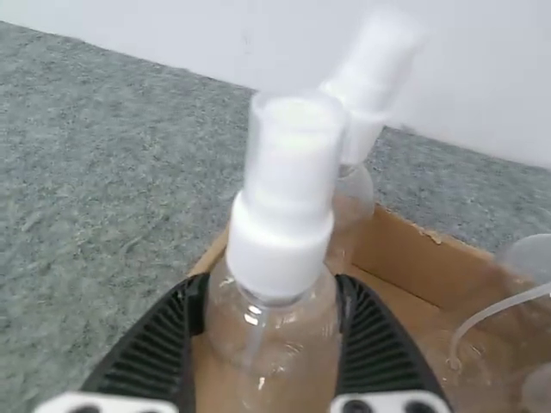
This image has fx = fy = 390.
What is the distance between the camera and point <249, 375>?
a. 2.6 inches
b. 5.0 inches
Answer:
b
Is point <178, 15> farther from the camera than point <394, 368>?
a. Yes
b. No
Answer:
a
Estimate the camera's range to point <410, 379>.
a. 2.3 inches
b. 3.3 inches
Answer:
b
